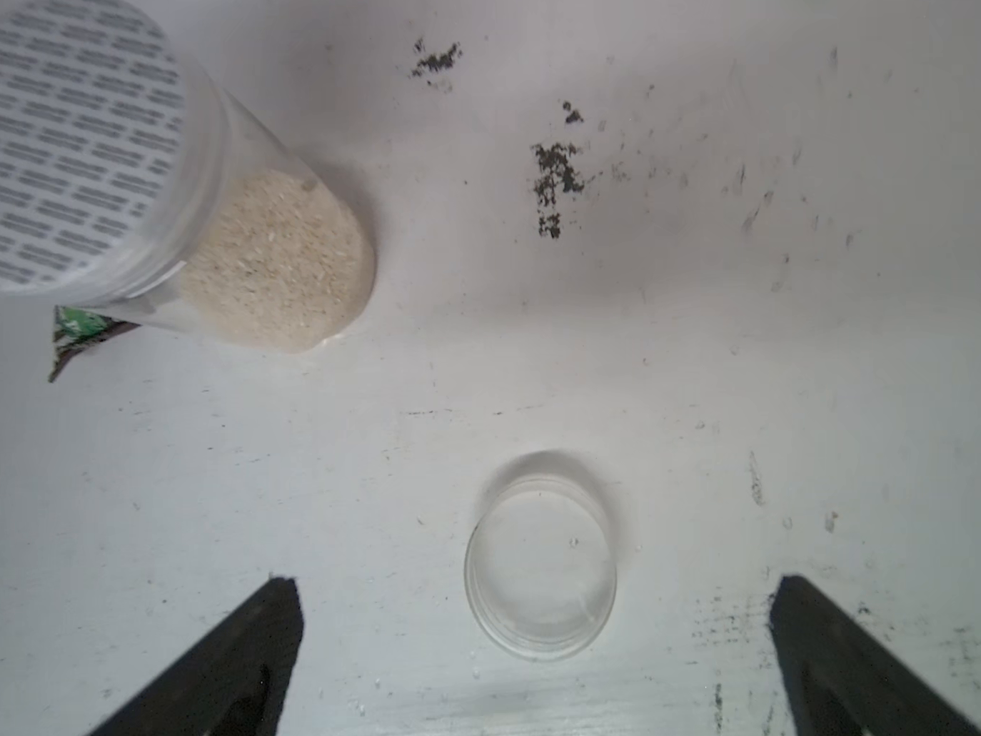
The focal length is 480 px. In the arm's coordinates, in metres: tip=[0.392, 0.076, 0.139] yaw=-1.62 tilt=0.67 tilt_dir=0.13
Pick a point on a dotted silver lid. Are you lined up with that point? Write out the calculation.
Dotted silver lid: at (42, 140)
Where the gripper would land if it went straight down: (577, 505)
Gap right in the picture ≈ -0.135 m
Gap up in the picture ≈ 0.100 m
Picture right, in the arm's axes = (cos(yaw), sin(yaw)) = (cos(-1.62), sin(-1.62)) = (-0.049, -0.999)
Picture up, in the arm's axes = (-sin(yaw), cos(yaw)) = (0.999, -0.049)
Move = gap right × picture right + gap up × picture up = -0.135 × (-0.049, -0.999) + 0.100 × (0.999, -0.049) = (0.107, 0.130) m
Target = tip + move = (0.392, 0.076) + (0.107, 0.130) = (0.499, 0.206) m
Distance to move = √(0.107² + 0.130²) = 0.168 m
Lined up (within 0.02 m)? 0.168 ≥ 0.02, so no
